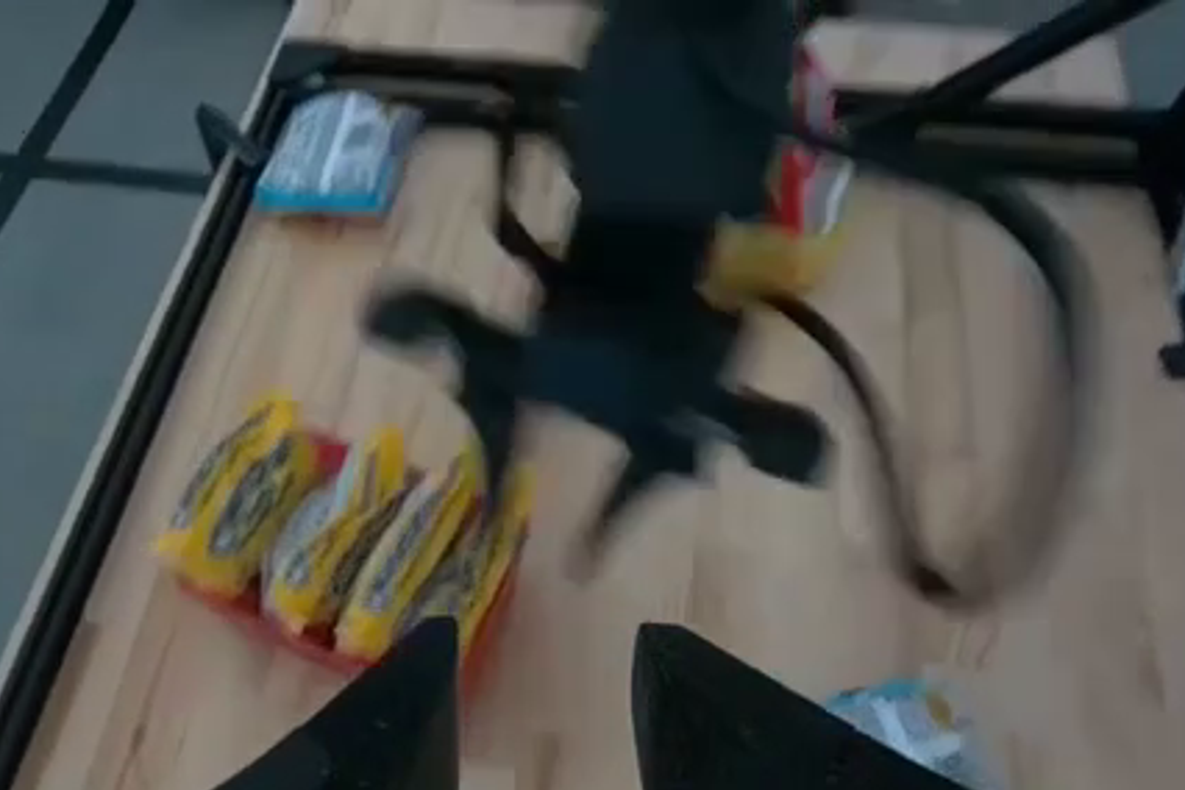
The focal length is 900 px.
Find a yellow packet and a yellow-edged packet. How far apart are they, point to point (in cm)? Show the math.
Yellow packet: pixel (343, 516), depth ≈ 48.5 cm
Yellow-edged packet: pixel (257, 474), depth ≈ 49.1 cm
Gap in the image plane ≈ 5.3 cm
Depth gap = 49.1 - 48.5 = 0.6 cm
Total distance = √(gap in the image plane² + depth gap²) = √(5.3² + 0.6²) = 5.3 cm
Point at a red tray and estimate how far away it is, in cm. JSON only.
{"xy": [312, 641], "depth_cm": 50.7}
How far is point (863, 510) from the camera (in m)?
0.591
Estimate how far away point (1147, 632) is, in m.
0.546
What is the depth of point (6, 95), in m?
2.071
